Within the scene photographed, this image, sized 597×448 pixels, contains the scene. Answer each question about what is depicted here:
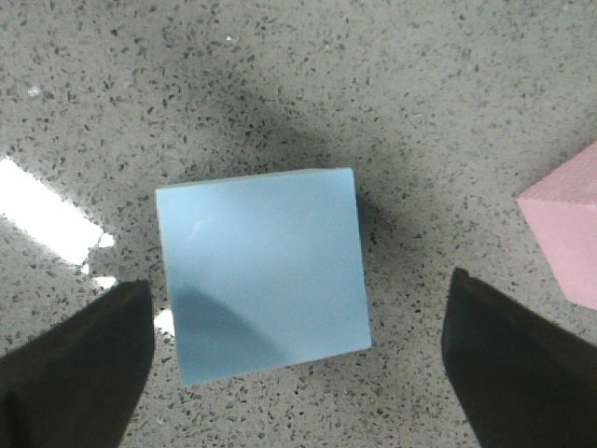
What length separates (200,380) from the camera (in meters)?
0.138

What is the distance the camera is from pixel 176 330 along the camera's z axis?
0.136 metres

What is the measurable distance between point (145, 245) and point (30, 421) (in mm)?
129

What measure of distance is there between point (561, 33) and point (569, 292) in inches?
5.09

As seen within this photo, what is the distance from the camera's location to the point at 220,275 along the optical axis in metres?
0.138

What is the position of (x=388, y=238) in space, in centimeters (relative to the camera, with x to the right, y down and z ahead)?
(4.2, 1.6, 21.4)

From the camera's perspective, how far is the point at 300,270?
0.471 ft

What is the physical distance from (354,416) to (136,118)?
0.165m

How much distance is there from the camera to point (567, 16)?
0.230 m

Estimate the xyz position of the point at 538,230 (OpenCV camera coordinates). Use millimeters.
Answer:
(117, 13, 225)

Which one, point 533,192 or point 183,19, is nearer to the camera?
point 183,19

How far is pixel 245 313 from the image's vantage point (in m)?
0.140

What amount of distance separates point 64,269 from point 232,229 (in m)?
0.087

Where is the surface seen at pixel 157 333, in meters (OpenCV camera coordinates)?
(-0.059, 0.055, 0.192)

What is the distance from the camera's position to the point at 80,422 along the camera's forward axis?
7.4 cm

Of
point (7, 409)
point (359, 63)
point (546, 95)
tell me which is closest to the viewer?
point (7, 409)

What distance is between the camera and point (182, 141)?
0.190m

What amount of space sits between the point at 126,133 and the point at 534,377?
0.536 ft

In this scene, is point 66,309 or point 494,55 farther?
point 494,55

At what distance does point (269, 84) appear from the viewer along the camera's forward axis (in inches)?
7.75

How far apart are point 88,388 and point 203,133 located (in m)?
0.130

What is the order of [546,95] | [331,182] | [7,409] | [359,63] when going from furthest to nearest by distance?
[546,95], [359,63], [331,182], [7,409]

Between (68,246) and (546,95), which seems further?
(546,95)
